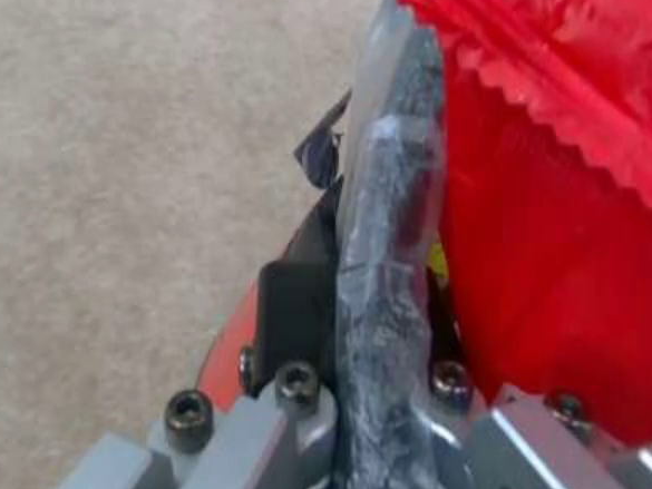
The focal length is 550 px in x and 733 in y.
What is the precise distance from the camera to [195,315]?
38.2 centimetres

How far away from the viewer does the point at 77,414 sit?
0.329 meters

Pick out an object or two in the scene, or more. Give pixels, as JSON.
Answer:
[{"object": "red wrapper", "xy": [623, 217]}]

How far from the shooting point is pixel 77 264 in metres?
0.366

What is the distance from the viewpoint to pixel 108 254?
0.377 m

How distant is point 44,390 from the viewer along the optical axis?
327 millimetres

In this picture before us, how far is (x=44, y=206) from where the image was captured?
374mm
